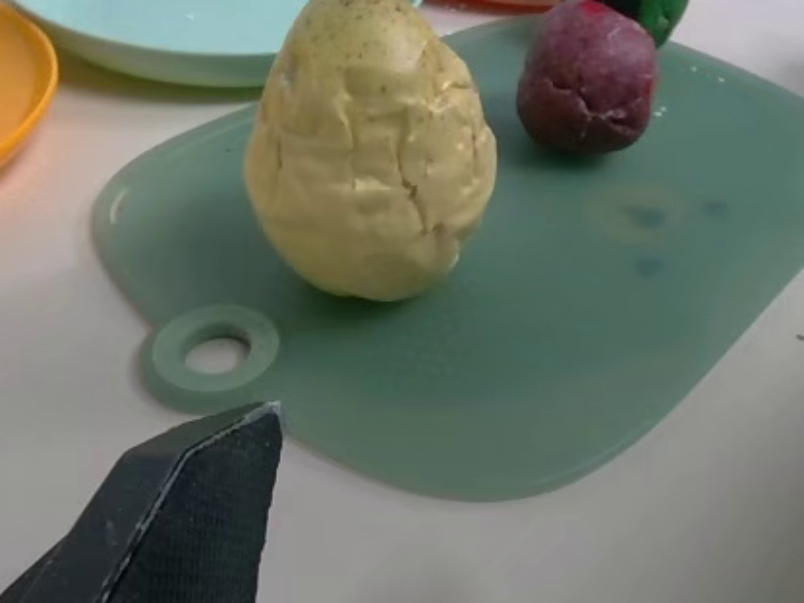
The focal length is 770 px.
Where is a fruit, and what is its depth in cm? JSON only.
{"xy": [370, 167], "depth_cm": 18.7}
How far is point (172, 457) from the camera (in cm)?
7.4
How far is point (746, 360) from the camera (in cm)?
23.9
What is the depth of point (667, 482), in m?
0.201
